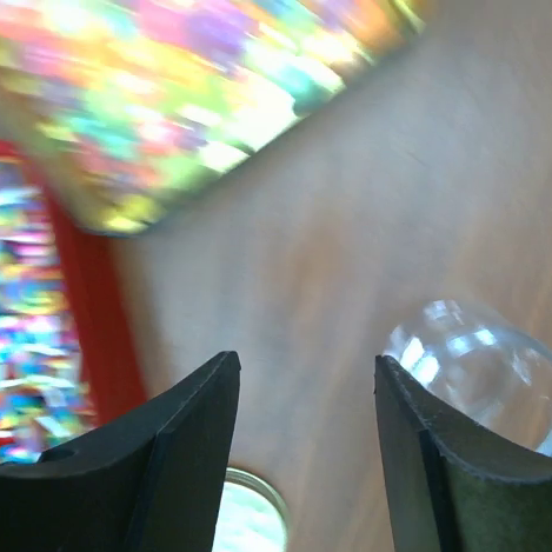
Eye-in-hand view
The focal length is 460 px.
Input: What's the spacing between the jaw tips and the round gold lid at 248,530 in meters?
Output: 0.179
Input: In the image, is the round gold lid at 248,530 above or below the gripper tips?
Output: Below.
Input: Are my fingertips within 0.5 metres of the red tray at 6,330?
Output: Yes.
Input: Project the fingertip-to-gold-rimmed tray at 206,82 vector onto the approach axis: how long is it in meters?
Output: 0.141
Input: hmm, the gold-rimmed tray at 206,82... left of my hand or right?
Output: left
